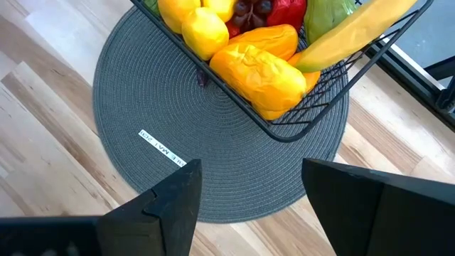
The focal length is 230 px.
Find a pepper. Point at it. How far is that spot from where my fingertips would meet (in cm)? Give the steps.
Where the fingertips would meet: pixel (254, 167), depth: about 10.9 cm
Pepper: pixel (283, 14), depth: about 28.7 cm
Forward = object depth - fingertip depth = 28.7 - 10.9 = 17.8 cm
Right of the fingertips: about 5.4 cm
Down from the fingertips: about -16.1 cm
Distance = sqrt(forward^2 + right^2 + down^2) = sqrt(17.8^2 + 5.4^2 + (-16.1)^2) = 24.6 cm
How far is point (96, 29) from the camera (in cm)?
34.8
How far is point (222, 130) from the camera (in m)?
0.334
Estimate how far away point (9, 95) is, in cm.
33.4
